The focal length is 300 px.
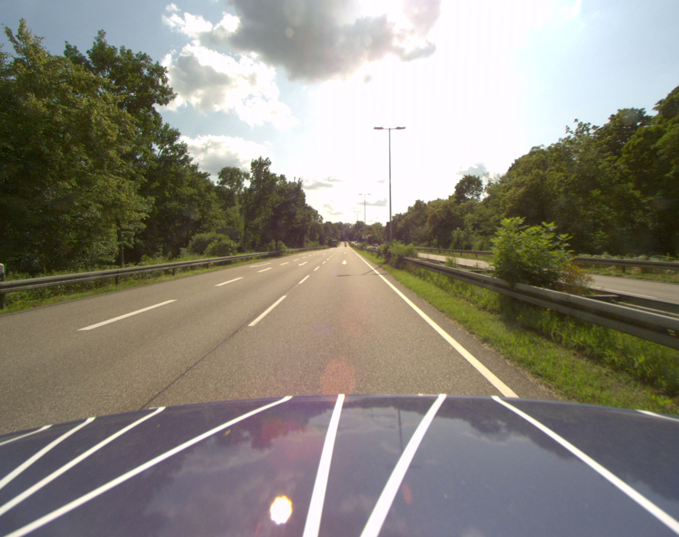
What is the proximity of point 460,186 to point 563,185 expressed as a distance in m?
47.8

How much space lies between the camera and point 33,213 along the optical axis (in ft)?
38.8

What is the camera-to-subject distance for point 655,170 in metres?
29.7

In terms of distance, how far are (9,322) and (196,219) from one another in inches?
1536

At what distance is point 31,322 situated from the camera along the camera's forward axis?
7.65 m

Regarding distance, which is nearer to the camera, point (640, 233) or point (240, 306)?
point (240, 306)

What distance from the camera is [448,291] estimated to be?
8.44 meters

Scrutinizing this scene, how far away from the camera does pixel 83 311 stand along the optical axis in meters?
8.76

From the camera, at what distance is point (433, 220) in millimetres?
52105

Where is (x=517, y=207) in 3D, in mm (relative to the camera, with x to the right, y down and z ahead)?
(14647, -5038, 24248)

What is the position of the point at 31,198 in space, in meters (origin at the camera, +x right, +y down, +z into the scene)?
(-11.65, -2.65, 11.23)

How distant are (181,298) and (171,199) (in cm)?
3776

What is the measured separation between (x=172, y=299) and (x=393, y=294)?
7.35 metres

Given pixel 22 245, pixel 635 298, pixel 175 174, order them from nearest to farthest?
pixel 635 298 < pixel 22 245 < pixel 175 174

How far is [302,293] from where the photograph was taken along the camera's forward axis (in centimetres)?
1033

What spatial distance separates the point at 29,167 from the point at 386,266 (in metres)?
17.2

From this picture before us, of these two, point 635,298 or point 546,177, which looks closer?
point 635,298

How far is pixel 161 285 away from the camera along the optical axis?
1396cm

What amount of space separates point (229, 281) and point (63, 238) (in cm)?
831

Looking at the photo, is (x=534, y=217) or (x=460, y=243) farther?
(x=460, y=243)

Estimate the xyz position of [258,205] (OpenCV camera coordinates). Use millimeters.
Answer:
(-11871, -9279, 43144)

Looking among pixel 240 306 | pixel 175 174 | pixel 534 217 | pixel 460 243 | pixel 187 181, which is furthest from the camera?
pixel 460 243

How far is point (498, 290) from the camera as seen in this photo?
600cm
